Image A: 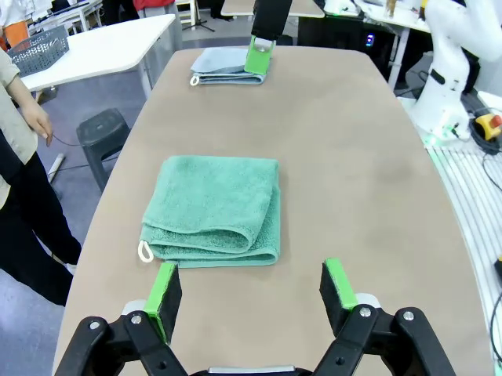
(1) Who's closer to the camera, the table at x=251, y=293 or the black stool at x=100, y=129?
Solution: The table
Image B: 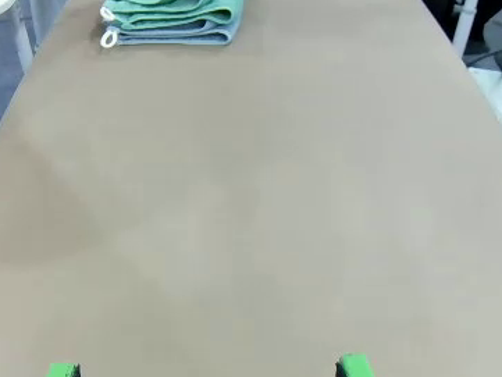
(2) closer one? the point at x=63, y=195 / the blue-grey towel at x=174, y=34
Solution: The point at x=63, y=195
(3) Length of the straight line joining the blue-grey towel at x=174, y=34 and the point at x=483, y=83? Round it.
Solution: About 57 centimeters
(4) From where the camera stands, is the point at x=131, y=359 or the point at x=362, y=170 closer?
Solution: The point at x=131, y=359
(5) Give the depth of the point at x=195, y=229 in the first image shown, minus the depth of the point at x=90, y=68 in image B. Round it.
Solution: -25 centimeters
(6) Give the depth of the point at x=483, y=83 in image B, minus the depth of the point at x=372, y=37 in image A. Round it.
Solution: -131 centimeters
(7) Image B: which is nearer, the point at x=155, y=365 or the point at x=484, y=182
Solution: The point at x=155, y=365
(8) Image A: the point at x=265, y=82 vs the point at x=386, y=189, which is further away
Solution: The point at x=265, y=82
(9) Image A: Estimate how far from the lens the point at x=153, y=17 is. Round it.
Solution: About 115 centimeters
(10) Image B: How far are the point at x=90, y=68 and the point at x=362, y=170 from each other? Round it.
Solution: About 36 centimeters
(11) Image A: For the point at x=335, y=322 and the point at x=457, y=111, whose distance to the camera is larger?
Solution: The point at x=457, y=111
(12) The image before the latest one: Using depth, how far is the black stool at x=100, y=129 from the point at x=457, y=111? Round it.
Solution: About 153 centimeters
